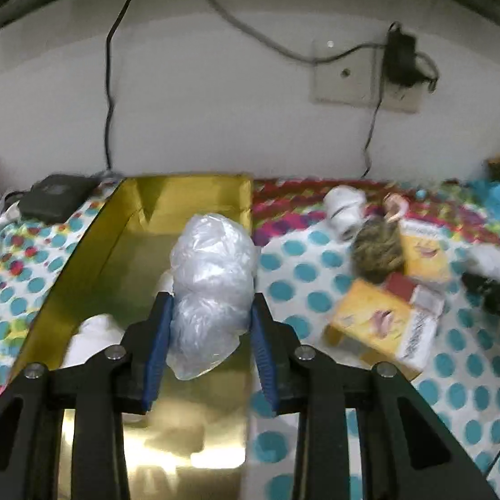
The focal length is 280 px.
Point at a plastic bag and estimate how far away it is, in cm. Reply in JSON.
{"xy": [215, 256], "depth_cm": 10.8}
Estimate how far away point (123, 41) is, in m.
0.29
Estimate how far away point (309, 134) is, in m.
0.35
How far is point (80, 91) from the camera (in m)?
0.34
